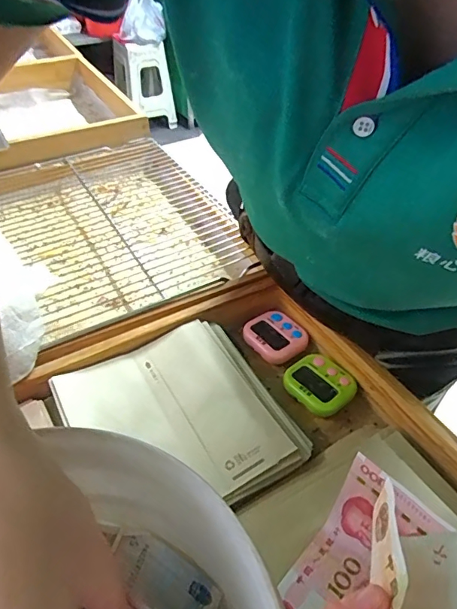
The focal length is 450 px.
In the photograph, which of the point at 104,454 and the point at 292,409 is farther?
the point at 292,409

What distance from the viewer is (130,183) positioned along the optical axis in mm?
756

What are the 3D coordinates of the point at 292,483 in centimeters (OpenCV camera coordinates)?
(5.2, 14.8, 37.5)

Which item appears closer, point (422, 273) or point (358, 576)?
point (422, 273)

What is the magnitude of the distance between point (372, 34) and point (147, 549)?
0.294 metres

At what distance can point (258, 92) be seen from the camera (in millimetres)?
226

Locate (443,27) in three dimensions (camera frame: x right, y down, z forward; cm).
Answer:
(9.0, -11.6, 19.1)

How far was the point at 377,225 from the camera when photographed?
23.0 centimetres

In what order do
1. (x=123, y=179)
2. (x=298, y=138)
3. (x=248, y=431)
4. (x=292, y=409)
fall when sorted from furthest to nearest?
1. (x=123, y=179)
2. (x=292, y=409)
3. (x=248, y=431)
4. (x=298, y=138)

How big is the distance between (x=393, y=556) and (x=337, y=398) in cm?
28.3

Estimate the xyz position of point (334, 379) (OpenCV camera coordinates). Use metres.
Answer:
(0.107, 0.075, 0.455)

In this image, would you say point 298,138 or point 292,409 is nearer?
point 298,138

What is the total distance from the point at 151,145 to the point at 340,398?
1.819 ft

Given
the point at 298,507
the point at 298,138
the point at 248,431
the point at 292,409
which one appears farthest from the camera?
the point at 292,409

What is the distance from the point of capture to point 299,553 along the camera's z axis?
33.4 cm

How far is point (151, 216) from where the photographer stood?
73.6 centimetres

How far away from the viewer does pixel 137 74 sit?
7.916 feet

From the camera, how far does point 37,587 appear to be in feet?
0.535

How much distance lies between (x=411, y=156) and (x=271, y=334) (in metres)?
0.319

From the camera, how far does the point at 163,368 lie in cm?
45.2

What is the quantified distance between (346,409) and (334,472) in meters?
0.088

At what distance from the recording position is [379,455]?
392mm
